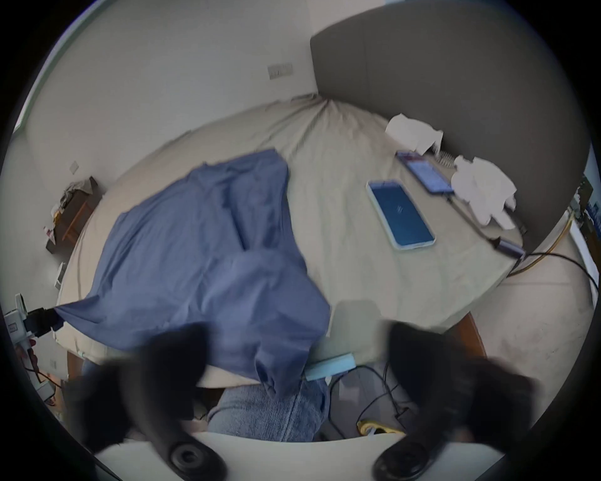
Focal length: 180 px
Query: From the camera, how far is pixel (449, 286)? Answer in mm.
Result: 175 mm.
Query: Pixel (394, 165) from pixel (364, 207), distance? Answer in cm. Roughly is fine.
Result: 17 cm.
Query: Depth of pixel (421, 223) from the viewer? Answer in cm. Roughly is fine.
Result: 24 cm.
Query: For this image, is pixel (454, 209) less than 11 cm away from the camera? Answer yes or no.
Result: No.
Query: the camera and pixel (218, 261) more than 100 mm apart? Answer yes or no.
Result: Yes.
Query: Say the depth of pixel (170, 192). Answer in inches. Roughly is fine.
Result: 17 in.
